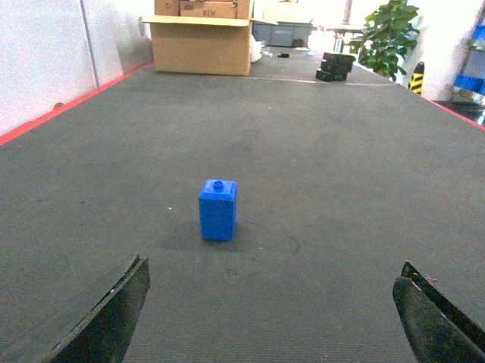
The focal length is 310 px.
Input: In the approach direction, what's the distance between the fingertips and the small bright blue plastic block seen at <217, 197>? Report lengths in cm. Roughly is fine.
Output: 26
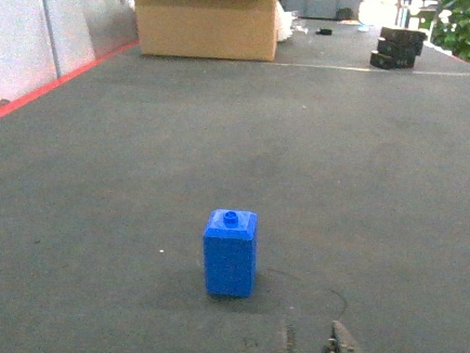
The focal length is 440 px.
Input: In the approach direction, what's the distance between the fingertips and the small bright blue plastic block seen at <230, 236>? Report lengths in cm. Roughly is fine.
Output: 26
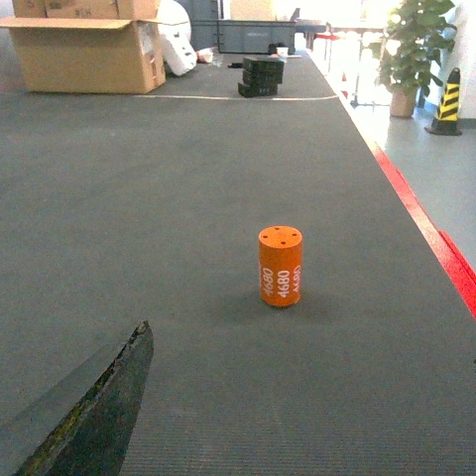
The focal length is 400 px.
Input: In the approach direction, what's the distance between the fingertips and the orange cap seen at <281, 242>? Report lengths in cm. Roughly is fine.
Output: 27
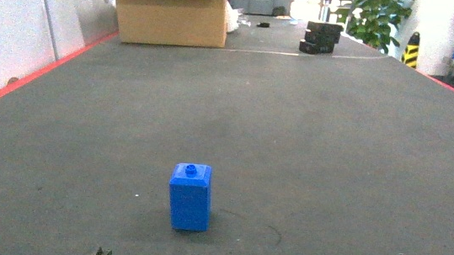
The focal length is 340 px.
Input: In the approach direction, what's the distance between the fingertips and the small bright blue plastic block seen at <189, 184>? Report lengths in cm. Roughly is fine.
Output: 26
